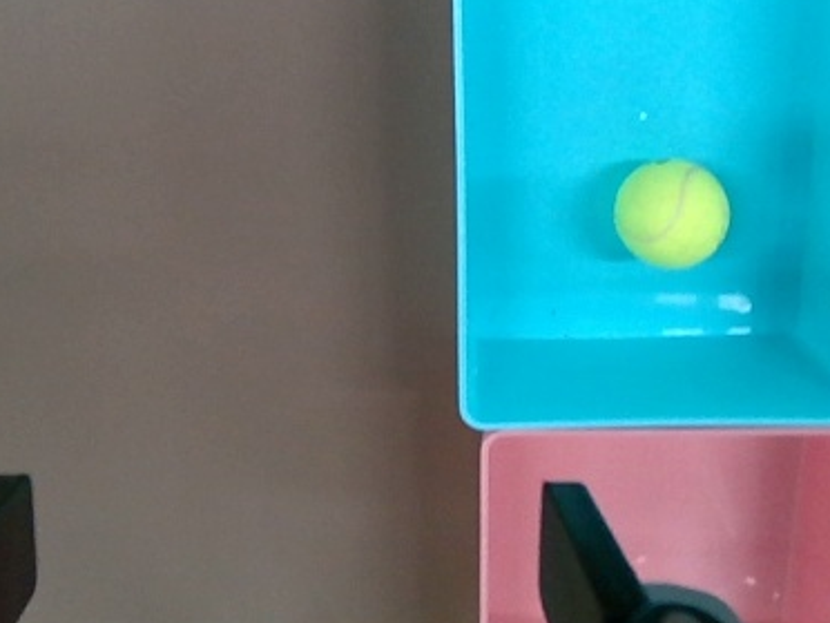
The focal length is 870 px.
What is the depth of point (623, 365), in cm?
55.2
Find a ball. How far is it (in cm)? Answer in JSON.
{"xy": [672, 208], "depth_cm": 50.4}
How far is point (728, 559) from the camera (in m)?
0.61
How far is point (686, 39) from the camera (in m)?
0.53
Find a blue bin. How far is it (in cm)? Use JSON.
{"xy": [494, 97], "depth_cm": 54.9}
